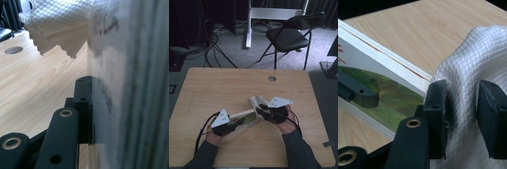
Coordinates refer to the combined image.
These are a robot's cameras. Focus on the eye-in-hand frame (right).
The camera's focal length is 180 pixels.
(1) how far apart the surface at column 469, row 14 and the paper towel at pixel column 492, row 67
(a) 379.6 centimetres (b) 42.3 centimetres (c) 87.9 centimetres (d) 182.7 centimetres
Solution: (b) 42.3 centimetres
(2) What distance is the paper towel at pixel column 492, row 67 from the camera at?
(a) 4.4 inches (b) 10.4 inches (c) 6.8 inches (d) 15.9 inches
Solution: (a) 4.4 inches
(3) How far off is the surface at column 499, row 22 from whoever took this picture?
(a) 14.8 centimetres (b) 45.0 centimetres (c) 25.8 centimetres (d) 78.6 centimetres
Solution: (b) 45.0 centimetres
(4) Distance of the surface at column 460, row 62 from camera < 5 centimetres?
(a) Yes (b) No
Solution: (b) No
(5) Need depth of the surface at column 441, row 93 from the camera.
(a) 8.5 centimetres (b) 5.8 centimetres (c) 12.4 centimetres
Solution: (a) 8.5 centimetres
